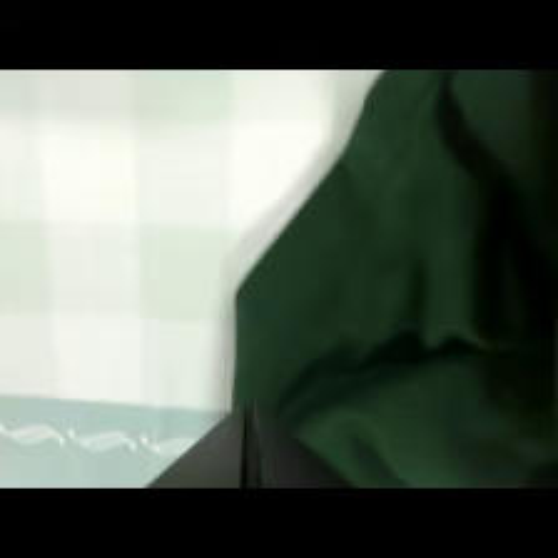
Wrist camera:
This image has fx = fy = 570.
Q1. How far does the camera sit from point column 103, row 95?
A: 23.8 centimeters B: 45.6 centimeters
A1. A

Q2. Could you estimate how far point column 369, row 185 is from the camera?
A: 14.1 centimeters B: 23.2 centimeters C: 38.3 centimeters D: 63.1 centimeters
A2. B

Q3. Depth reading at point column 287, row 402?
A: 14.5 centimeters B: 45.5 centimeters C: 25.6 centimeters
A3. C

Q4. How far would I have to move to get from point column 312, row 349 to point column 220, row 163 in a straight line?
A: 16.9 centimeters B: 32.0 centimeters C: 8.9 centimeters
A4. C

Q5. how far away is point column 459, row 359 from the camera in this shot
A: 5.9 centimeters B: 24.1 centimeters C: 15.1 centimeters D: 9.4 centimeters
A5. B

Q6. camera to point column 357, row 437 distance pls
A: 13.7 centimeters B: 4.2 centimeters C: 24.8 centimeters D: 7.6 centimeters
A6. C

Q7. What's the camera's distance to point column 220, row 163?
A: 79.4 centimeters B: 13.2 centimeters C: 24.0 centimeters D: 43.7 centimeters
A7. C

